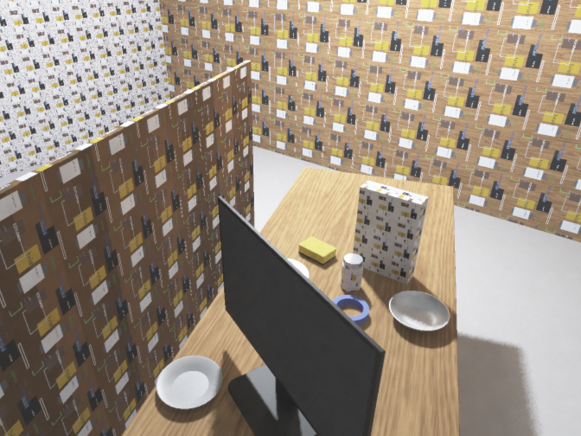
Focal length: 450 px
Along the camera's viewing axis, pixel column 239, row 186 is 2.13m out.
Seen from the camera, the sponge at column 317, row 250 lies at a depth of 1.50m.
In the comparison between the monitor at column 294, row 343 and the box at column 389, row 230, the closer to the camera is the monitor.
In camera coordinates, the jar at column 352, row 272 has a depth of 1.33m.
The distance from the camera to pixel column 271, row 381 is 1.06m.
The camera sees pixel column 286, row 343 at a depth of 0.89m.
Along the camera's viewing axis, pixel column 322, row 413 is 0.83m out.
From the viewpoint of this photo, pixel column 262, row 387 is 1.05m away.
